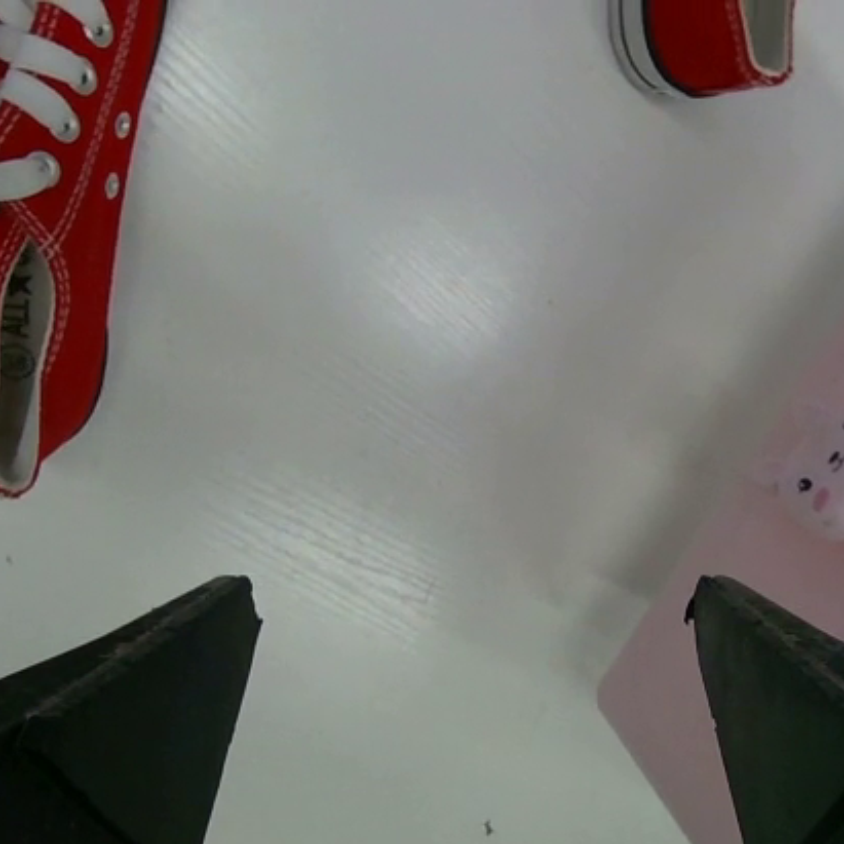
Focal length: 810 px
Which way, leftward or rightward in the camera's view, must the pale bunny-shaped knob be slid to knock into the red shoe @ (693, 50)?
leftward

If I put my fingers on the right side of the red shoe, from the camera's view, are they between the red shoe and the pale bunny-shaped knob?
yes

